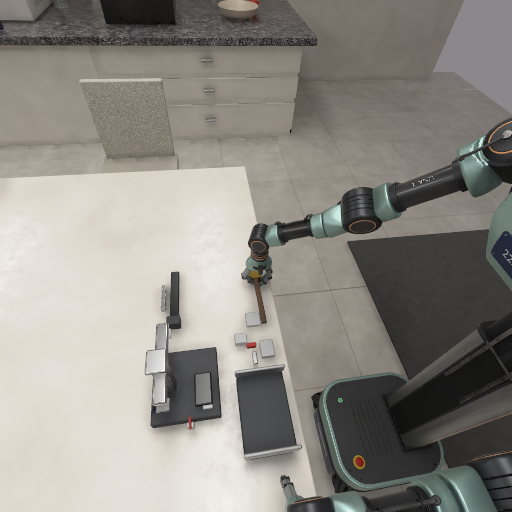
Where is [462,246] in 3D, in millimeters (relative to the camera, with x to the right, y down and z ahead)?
(1574, -72, 2370)

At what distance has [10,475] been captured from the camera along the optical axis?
0.771 metres

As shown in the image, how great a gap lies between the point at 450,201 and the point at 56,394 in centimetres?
307.3

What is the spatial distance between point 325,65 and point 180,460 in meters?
4.680

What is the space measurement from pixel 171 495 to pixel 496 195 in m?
3.364

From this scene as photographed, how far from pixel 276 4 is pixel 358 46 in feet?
4.623

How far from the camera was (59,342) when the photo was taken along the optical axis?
3.251 ft

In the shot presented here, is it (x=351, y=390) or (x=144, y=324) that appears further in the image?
(x=351, y=390)

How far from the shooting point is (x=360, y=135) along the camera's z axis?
11.152 feet

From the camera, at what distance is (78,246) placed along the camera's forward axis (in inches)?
48.99

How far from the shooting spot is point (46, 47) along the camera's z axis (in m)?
2.416

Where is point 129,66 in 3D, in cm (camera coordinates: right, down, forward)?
(-105.5, -158.1, 259.5)

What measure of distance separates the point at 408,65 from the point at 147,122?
13.452 ft

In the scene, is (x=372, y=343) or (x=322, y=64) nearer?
(x=372, y=343)

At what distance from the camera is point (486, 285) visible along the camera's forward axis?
7.033 feet

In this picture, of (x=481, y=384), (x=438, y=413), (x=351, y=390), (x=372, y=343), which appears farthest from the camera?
(x=372, y=343)

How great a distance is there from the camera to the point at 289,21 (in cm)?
282.4

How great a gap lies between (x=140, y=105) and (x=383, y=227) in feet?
6.373

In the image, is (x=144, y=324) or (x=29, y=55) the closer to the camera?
(x=144, y=324)

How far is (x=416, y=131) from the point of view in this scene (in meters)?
3.514

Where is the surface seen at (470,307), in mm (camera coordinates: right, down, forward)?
(1395, 335, 2023)

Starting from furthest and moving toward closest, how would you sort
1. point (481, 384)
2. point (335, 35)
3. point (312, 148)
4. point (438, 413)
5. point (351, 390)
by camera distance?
point (335, 35) > point (312, 148) > point (351, 390) > point (438, 413) > point (481, 384)

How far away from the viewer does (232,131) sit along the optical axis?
3184 mm
